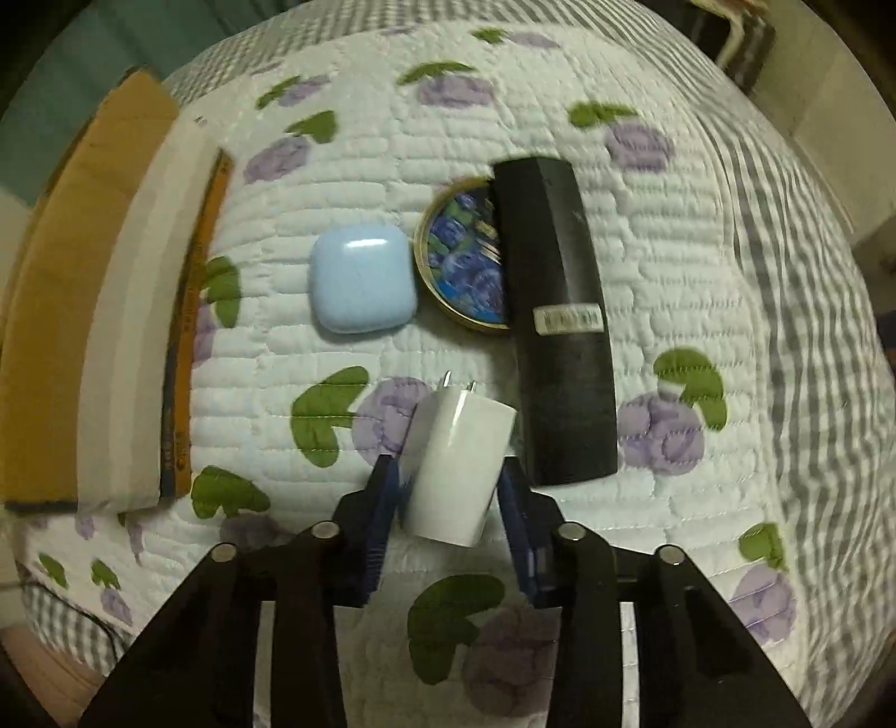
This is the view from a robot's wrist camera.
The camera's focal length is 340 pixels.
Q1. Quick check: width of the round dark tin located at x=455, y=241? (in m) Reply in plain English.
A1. The span of the round dark tin located at x=455, y=241 from edge to edge is 0.038m.

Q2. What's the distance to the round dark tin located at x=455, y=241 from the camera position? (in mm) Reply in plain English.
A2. Seen from the camera, the round dark tin located at x=455, y=241 lies at a depth of 147mm.

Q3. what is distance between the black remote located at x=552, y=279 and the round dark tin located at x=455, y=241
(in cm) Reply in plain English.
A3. Straight-line distance, the black remote located at x=552, y=279 to the round dark tin located at x=455, y=241: 4.8cm.

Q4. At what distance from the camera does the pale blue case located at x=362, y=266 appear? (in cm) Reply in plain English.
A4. Relative to the camera, the pale blue case located at x=362, y=266 sits at a depth of 14.7cm.

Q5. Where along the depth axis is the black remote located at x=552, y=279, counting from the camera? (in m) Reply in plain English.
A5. The camera sees the black remote located at x=552, y=279 at a depth of 0.128m.

